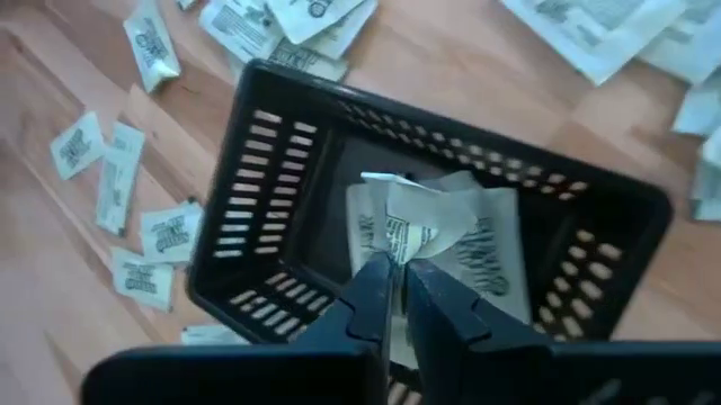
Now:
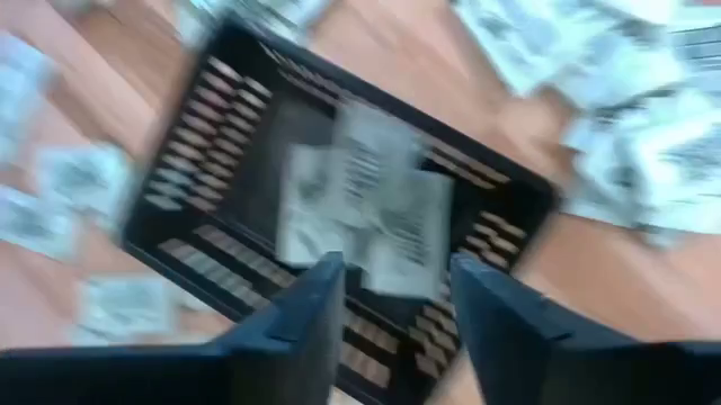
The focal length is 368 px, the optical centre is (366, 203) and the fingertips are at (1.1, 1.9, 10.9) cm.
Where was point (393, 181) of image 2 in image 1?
[456, 205]
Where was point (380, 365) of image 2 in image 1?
out of view
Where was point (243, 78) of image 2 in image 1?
[286, 121]
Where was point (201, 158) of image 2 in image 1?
[256, 205]
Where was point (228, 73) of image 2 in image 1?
[270, 119]
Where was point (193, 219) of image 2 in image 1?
[258, 266]
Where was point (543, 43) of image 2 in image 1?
[621, 12]
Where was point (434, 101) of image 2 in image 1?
[493, 108]
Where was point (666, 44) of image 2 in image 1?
out of view
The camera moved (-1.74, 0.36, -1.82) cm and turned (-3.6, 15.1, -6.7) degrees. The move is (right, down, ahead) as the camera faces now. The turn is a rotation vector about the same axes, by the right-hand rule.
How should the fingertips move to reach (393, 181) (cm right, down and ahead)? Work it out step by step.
Same point in image 1: (456, 205)
Lens distortion: small
Corrected for the turn = (456, 205) rotated by (3.6, -15.1, 6.7) degrees = (358, 187)
Parallax in x = 358 - 393 = -35 px
Pixels from centre = 358 - 366 = -8 px
Depth = (focal length × move right - pixels from centre × move ahead) / parallax = (368 × (-1.74) - (-8) × (-1.82)) / (-35) = (-640.32 - 14.56) / (-35) = -654.88 / (-35) = 18.7 cm
Right of the camera = (x - centre x) × depth / focal length = (393 - 366) × 18.7 / 368 = 1.4 cm
Down from the camera = (y - centre y) × depth / focal length = (181 - 203) × 18.7 / 368 = -1.1 cm
From the fingertips = (right, down, depth) - fingertips = (1.4, -1.1, 18.7) - (1.1, 1.9, 10.9) = (0.3, -3.0, 7.8) cm
If I closed now, would that point be between the fingertips? no
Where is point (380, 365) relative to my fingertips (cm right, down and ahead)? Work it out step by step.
Same point in image 1: out of view, so can't triangulate
Estimated depth ≈ 16.1 cm
Right of the camera = (x - centre x) × depth / focal length = (380 - 366) × 16.1 / 368 = 0.6 cm
Down from the camera = (y - centre y) × depth / focal length = (365 - 203) × 16.1 / 368 = 7.1 cm
From the fingertips = (right, down, depth) - fingertips = (0.6, 7.1, 16.1) - (1.1, 1.9, 10.9) = (-0.5, 5.2, 5.2) cm
If I closed now, would that point be between the fingertips? no
